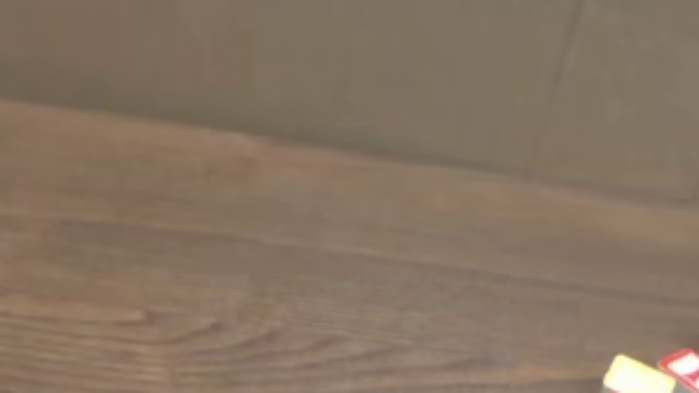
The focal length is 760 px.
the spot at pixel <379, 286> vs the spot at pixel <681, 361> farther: The spot at pixel <379, 286>.
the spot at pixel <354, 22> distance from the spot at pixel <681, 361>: 346 mm.
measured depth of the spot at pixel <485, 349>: 411 mm.
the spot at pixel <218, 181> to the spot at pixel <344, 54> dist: 144 mm.
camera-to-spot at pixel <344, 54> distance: 601 mm.
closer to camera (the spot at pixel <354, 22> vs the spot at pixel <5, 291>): The spot at pixel <5, 291>.
